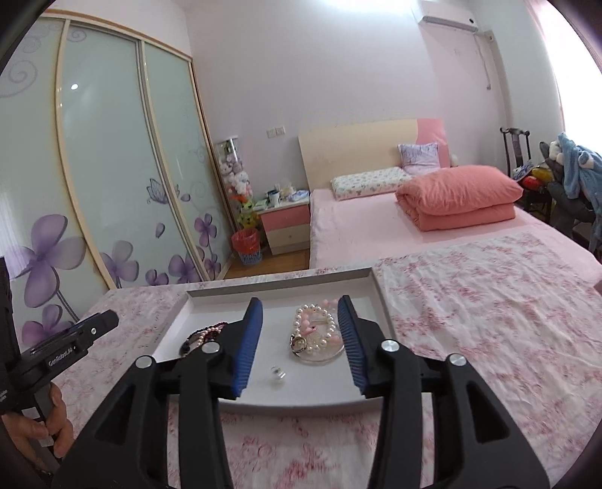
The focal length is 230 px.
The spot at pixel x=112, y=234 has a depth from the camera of ninety-two centimetres.
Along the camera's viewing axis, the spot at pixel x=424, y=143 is one hundred eighty-seven centimetres out.
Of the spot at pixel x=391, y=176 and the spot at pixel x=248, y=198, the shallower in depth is the spot at pixel x=391, y=176.
